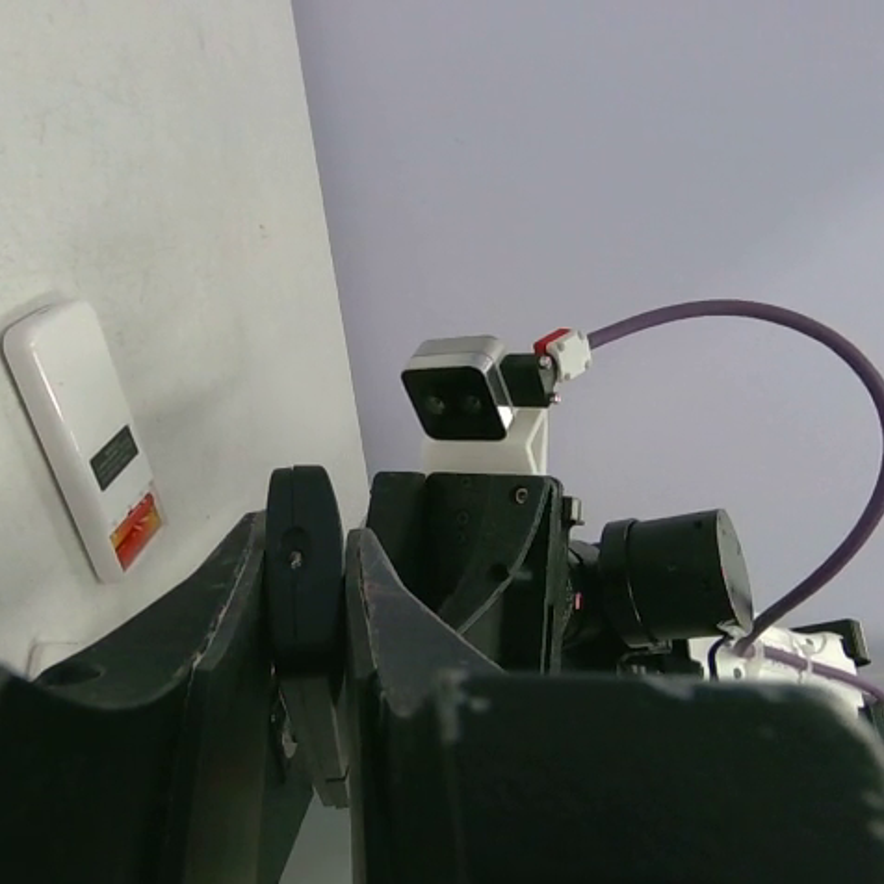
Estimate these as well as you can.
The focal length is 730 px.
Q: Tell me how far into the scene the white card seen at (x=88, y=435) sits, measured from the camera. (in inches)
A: 13.0 inches
